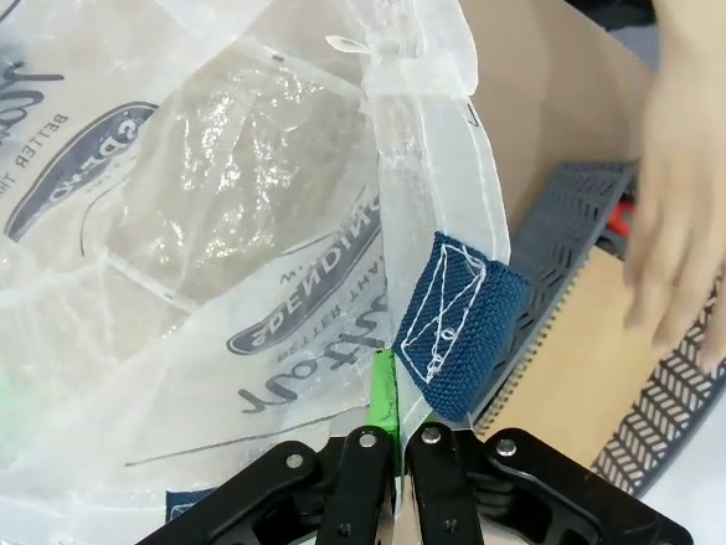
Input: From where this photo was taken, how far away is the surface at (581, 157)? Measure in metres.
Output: 0.361 metres
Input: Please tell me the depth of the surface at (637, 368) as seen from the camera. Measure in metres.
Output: 0.398 metres
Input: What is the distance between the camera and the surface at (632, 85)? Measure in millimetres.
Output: 344 millimetres
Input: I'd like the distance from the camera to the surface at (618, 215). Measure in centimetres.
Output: 37.5 centimetres
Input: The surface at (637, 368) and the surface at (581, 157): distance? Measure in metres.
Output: 0.220 metres
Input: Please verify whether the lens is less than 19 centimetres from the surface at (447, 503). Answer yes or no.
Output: yes
